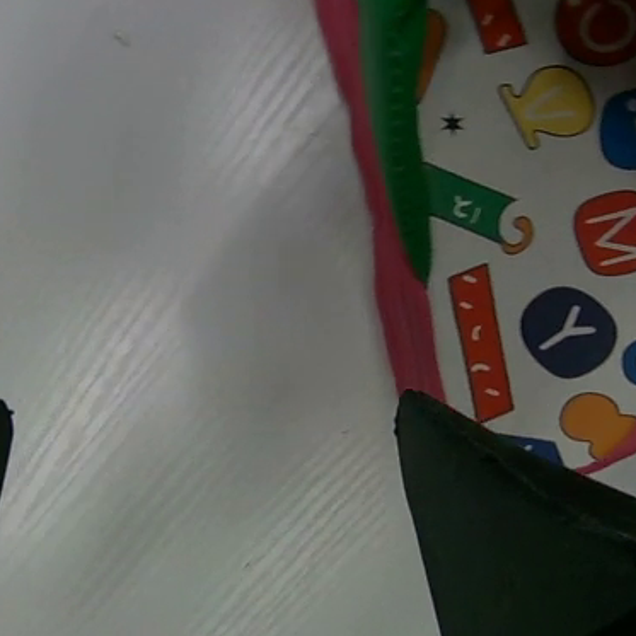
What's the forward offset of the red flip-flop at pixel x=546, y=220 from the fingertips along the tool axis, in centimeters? Approximately 6.0 cm
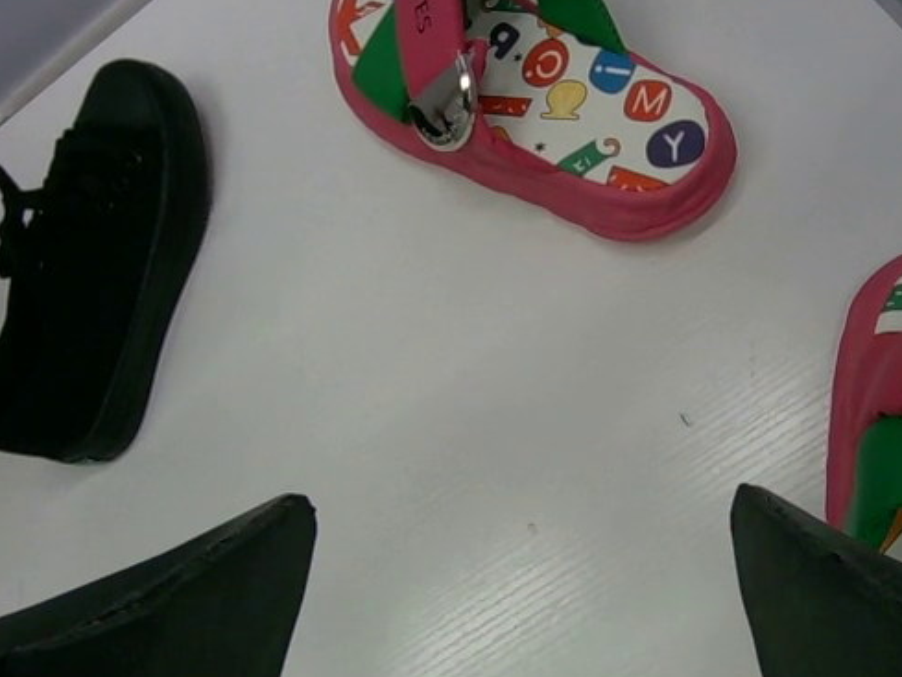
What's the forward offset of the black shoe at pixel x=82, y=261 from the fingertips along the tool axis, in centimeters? Approximately 24.7 cm
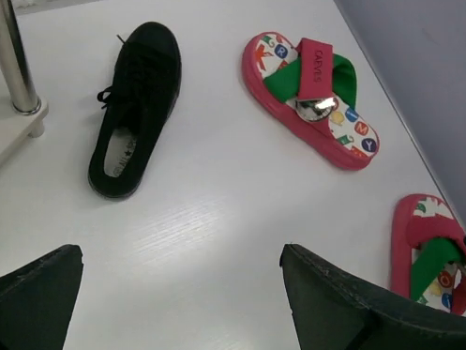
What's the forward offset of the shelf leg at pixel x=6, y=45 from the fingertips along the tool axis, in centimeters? Approximately 21.6 cm
